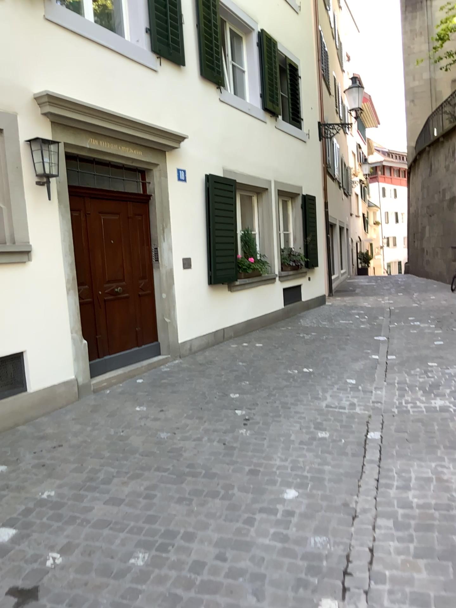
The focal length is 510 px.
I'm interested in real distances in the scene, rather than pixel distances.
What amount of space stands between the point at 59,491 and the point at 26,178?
8.71 feet

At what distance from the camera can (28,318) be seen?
173 inches

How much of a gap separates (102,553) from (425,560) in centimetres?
152

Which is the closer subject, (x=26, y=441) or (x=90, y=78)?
(x=26, y=441)

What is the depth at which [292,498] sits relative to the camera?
2916mm

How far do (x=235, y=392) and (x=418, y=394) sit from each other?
1700 millimetres

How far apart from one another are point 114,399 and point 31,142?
7.94 ft

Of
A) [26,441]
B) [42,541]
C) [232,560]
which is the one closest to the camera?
[232,560]

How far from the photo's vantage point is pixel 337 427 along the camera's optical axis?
3973 mm

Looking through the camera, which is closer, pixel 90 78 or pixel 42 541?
pixel 42 541

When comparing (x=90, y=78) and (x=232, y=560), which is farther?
(x=90, y=78)

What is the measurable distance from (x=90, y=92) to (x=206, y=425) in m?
3.27

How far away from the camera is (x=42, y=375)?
4523 millimetres

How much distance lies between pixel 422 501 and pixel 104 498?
181 cm

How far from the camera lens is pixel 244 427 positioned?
13.2 ft

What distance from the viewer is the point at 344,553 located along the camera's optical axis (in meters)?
2.40

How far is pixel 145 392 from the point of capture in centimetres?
498

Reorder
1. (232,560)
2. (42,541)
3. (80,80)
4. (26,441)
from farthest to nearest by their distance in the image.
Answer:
(80,80) > (26,441) > (42,541) > (232,560)

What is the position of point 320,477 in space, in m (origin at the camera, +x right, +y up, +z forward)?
(0.57, -1.10, 3.17)

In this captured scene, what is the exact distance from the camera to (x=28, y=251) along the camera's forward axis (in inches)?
171

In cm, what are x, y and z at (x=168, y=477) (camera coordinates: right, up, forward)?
(-38, -111, 321)

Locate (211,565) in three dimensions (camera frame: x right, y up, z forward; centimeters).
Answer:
(-8, -122, 235)

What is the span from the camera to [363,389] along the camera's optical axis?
489cm
